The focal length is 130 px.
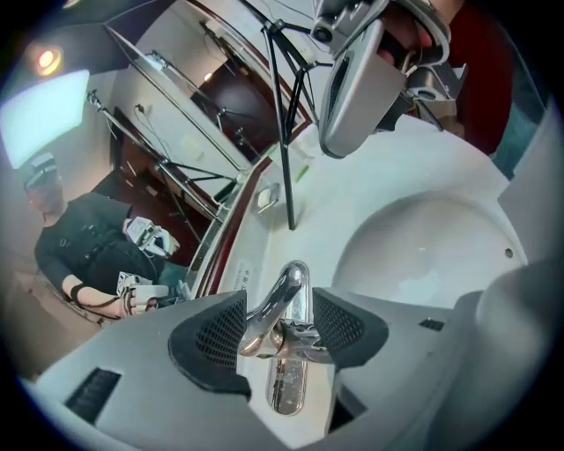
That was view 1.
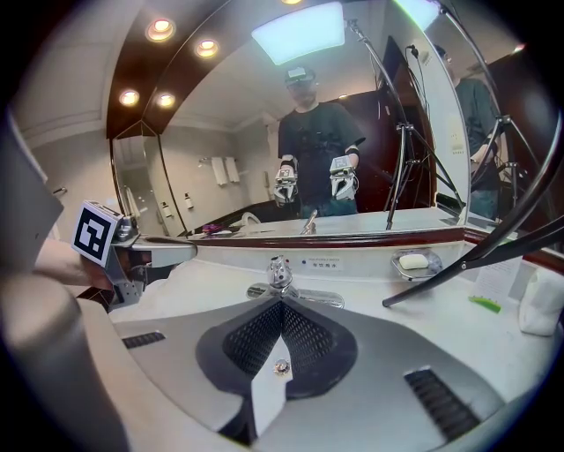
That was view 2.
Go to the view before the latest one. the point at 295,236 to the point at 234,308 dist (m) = 0.246
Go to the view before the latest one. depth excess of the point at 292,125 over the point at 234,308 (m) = 0.157
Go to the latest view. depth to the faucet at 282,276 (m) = 0.273
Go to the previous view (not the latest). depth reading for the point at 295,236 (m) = 0.320
